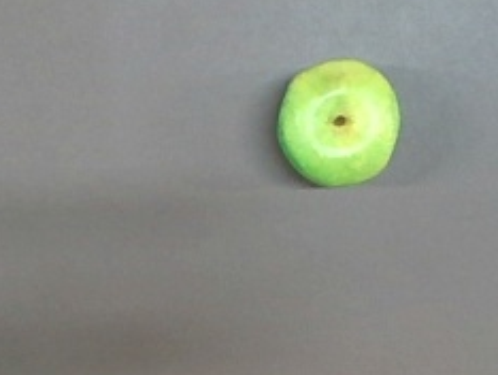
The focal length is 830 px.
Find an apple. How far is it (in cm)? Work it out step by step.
Pixel: (341, 111)
Opposite edges: (338, 60), (338, 186)
Size in the image = 186 − 60 = 126 px
True size ≈ 7.6 cm
Distance from the camera = focal length × true size ÷ size in the image = 830 × 7.6 ÷ 126 = 50.1 cm
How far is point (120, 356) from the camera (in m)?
0.599
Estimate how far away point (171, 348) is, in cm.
59.6
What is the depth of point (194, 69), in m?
0.556
